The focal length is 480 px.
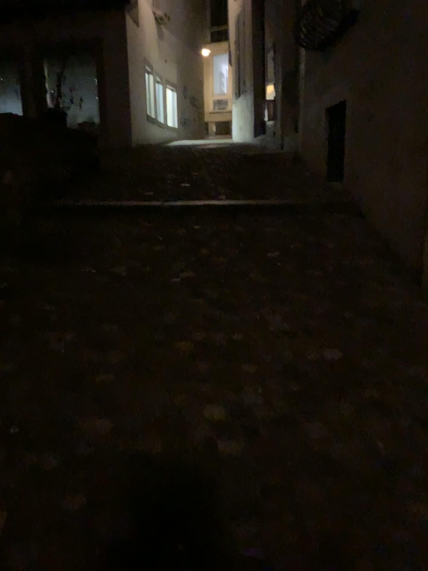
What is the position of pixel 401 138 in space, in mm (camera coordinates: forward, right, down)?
(2943, 1165, -872)

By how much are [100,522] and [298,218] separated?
302 centimetres

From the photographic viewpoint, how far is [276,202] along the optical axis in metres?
4.34

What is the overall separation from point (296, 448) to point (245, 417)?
0.23 metres

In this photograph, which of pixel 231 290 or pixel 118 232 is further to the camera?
pixel 118 232

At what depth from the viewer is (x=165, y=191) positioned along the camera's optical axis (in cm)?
473

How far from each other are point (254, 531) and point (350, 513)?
30cm

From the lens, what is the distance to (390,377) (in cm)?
198

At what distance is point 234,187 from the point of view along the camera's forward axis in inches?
192

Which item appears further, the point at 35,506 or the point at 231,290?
the point at 231,290

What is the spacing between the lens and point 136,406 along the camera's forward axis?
72.8 inches

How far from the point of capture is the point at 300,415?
5.94ft

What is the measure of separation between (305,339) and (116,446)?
41.1 inches

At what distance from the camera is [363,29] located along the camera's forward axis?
3.79 metres

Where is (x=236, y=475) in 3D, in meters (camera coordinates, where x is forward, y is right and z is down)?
(1.55, 0.08, 0.64)

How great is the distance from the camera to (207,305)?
2600 millimetres

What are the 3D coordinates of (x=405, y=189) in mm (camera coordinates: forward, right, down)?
(2896, 1174, -546)

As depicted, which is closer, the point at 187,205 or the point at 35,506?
the point at 35,506

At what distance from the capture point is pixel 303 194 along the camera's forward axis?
4602mm

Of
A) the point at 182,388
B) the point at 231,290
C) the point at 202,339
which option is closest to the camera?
the point at 182,388

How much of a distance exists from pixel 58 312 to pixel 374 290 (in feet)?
5.74

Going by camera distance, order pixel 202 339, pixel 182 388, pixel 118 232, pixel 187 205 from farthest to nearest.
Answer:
pixel 187 205 → pixel 118 232 → pixel 202 339 → pixel 182 388

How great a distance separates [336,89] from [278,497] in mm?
4139
